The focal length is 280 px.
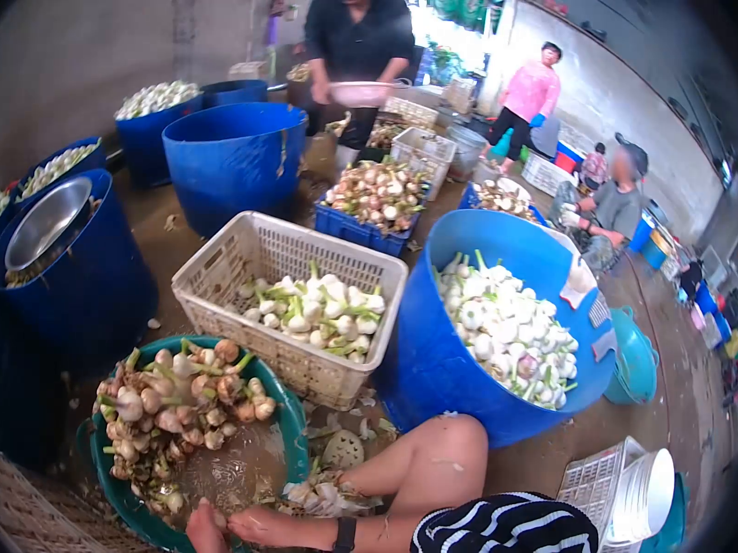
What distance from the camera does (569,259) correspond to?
29.64 inches

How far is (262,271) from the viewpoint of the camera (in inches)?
37.74

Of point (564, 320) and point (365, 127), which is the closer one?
point (564, 320)

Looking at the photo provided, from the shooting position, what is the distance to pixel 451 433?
41.1 cm

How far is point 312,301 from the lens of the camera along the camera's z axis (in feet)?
2.676

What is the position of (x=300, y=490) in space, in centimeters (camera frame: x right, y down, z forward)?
(-12.3, 41.6, 42.2)

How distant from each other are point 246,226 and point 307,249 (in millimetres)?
210

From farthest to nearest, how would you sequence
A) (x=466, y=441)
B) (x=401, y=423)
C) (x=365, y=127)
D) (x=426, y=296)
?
(x=365, y=127), (x=401, y=423), (x=426, y=296), (x=466, y=441)

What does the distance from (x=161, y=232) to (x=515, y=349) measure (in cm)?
141.7

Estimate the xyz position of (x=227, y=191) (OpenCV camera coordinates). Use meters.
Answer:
(-0.507, -0.313, 0.899)

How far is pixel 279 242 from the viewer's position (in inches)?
33.19

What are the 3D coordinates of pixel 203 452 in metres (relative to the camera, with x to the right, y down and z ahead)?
(-0.373, 0.412, 0.479)

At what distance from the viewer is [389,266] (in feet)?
2.550

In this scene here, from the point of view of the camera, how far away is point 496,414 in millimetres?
411

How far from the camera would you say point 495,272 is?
85.8 centimetres

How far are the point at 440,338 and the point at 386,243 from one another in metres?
0.591

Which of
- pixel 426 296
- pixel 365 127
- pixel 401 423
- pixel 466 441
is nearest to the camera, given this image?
pixel 466 441

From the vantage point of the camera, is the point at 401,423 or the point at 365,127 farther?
the point at 365,127

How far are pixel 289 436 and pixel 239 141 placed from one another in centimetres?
89.0

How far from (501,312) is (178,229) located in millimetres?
1351

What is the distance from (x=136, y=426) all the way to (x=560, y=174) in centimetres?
390.6

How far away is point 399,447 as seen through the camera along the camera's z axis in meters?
0.473

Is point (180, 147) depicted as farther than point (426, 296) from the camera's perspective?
Yes
